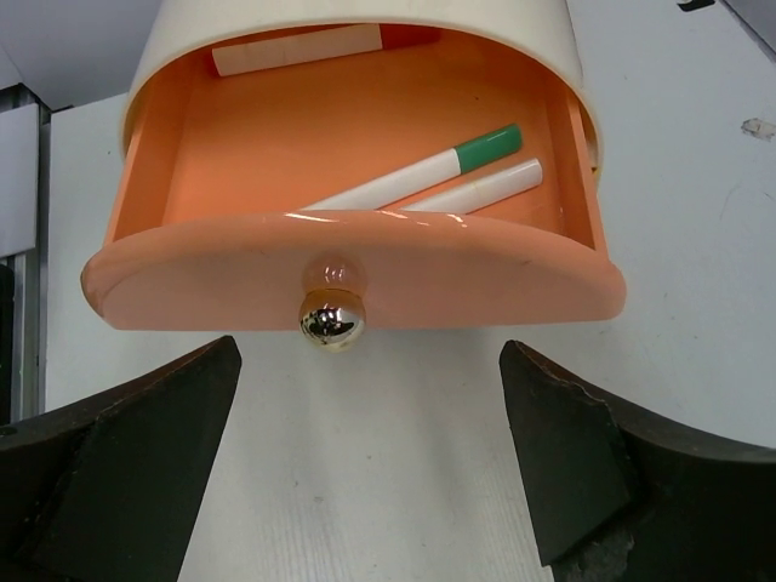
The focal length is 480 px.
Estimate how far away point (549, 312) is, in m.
0.17
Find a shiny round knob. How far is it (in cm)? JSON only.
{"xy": [332, 318], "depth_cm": 15.5}
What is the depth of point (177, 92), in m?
0.23
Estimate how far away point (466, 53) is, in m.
0.23
